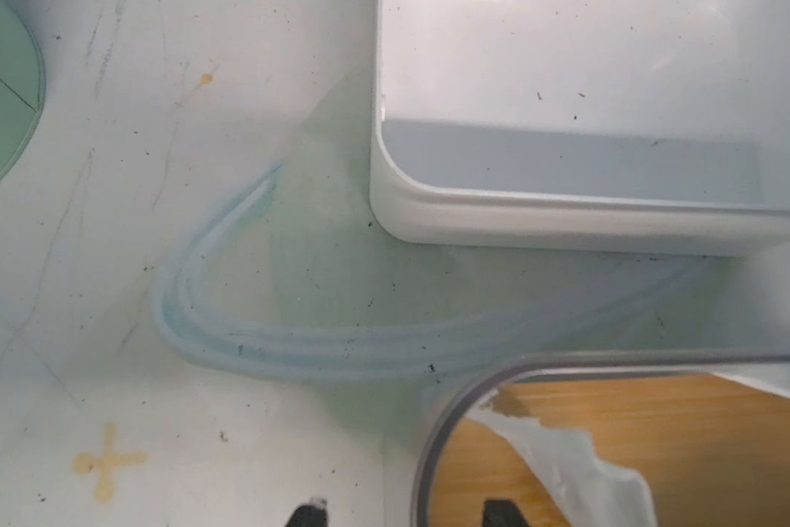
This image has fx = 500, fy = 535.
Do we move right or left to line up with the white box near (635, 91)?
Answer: Hmm, right.
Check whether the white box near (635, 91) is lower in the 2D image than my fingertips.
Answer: No.
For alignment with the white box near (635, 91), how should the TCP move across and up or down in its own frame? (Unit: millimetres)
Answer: Go 108 millimetres right and 37 millimetres up.
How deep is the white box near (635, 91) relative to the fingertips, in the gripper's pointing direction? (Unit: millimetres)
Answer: 171 millimetres from the fingertips.
